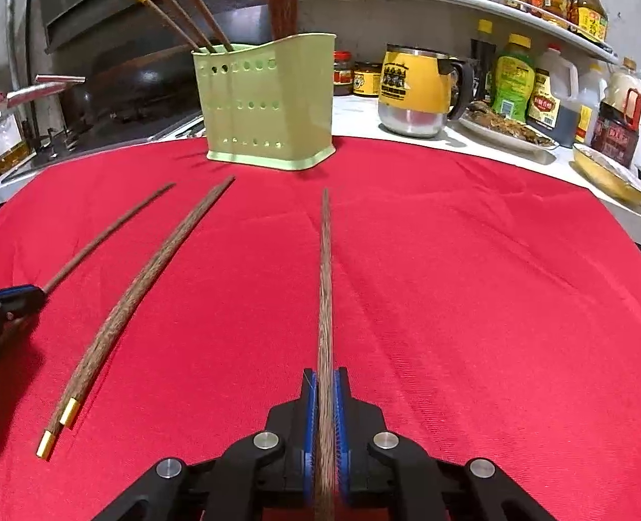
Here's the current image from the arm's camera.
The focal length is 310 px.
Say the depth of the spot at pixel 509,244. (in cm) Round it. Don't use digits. twenty-one centimetres
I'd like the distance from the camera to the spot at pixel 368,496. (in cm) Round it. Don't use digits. five centimetres
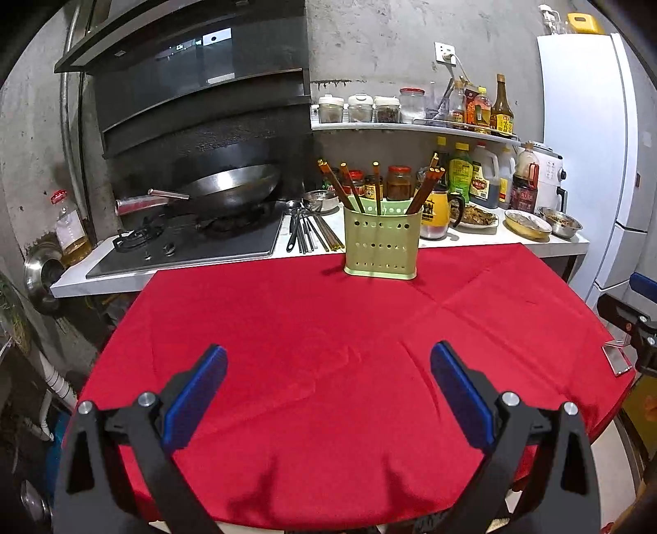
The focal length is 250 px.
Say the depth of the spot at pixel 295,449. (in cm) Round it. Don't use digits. twenty-two centimetres
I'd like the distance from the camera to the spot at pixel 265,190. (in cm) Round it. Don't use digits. sixty-five centimetres
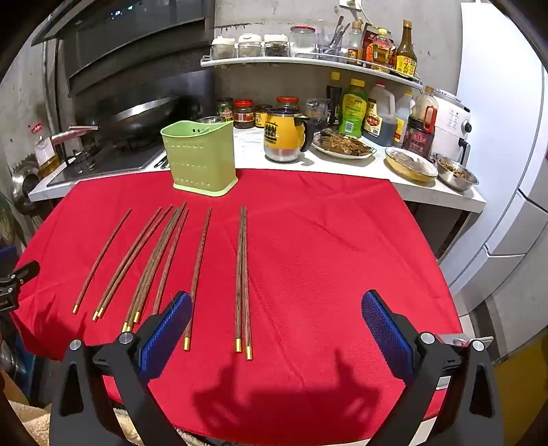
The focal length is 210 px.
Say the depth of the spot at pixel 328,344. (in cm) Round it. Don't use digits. twenty-one centimetres
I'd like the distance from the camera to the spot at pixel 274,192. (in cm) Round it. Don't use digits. forty-two centimetres
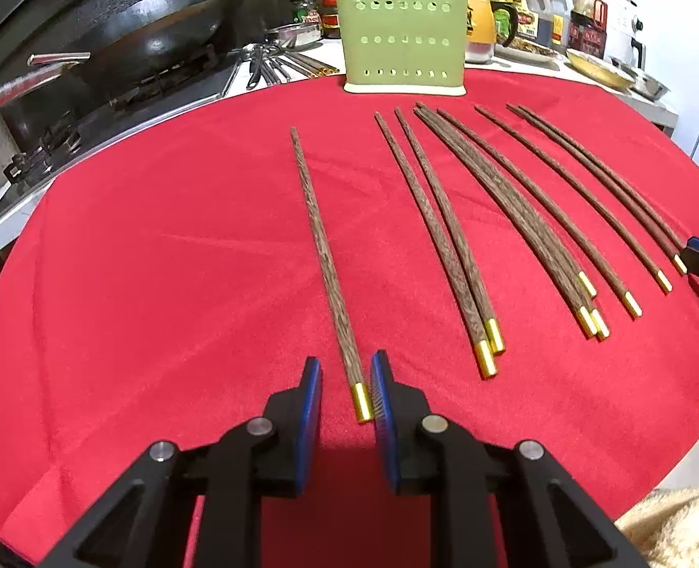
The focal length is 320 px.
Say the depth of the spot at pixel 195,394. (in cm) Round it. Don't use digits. thirteen centimetres
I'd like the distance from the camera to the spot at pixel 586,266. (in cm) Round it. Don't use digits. fifteen centimetres
